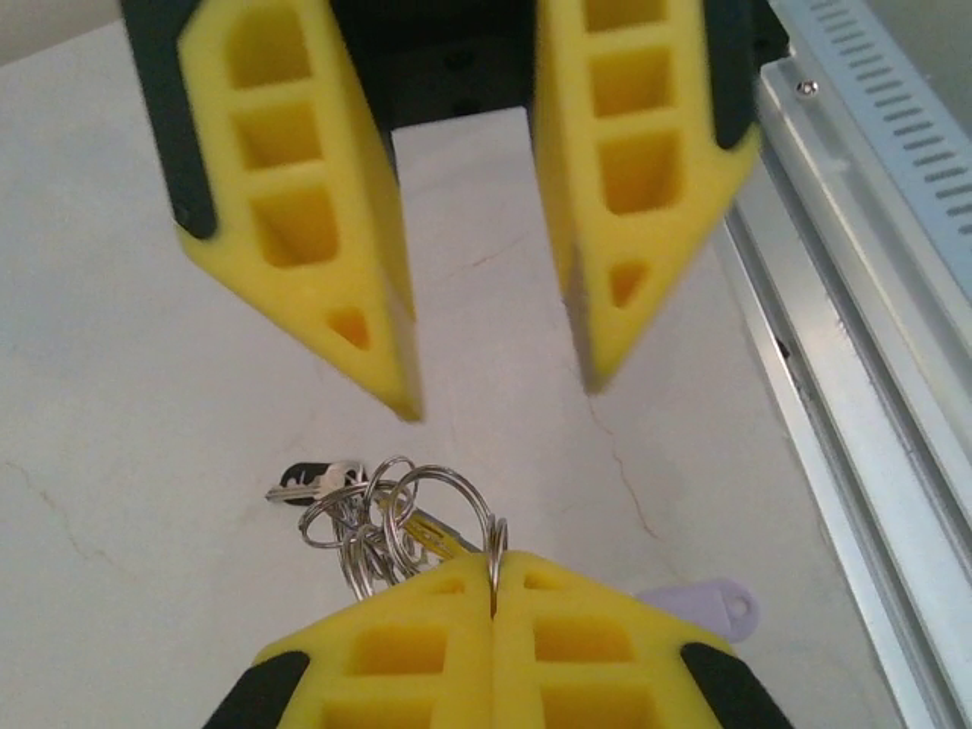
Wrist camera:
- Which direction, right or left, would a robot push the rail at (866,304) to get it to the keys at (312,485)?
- Left
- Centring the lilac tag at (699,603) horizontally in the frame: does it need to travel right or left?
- Left
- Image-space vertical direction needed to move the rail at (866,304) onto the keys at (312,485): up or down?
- Down
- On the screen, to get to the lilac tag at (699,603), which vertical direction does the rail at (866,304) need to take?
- Down
